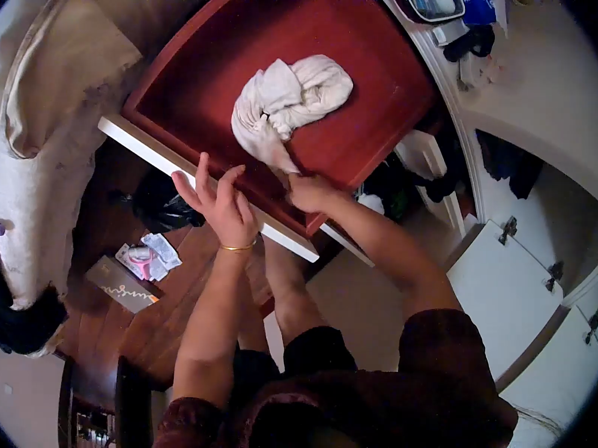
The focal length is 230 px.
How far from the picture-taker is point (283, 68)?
1.075ft

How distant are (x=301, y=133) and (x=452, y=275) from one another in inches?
23.74

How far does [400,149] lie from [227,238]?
48.2cm

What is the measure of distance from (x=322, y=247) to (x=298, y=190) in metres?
0.652

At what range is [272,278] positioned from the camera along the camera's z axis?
695mm

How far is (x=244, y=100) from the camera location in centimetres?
37.0

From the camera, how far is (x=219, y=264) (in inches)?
13.01

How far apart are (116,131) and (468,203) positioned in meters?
0.951

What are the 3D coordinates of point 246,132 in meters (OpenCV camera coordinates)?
(-0.097, -0.172, 0.399)

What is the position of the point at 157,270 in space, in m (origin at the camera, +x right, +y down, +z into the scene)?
(-0.642, 0.219, 0.889)

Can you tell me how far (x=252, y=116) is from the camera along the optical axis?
39.2 cm

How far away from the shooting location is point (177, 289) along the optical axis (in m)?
1.037

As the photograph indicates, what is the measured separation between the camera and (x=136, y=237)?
78.7 cm

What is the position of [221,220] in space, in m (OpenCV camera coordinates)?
(-0.112, -0.005, 0.322)

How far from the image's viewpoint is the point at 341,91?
0.374 metres

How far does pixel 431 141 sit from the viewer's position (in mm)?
388
